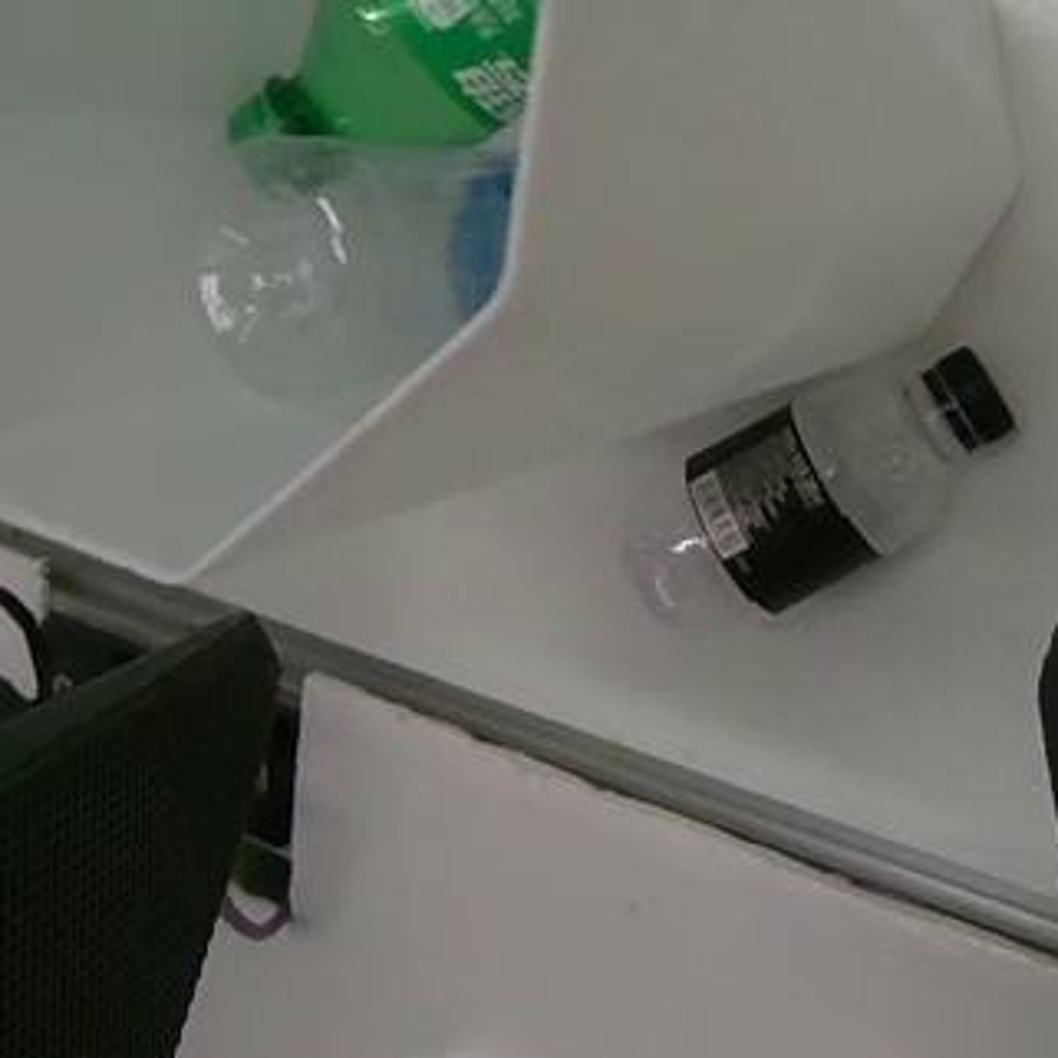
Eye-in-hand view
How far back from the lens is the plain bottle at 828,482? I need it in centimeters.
roughly 40.8 cm

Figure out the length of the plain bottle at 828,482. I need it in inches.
roughly 5.2 in

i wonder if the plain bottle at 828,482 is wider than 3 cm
yes

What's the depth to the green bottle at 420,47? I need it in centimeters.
roughly 32.4 cm

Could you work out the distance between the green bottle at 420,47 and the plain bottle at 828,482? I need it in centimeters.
roughly 17.6 cm

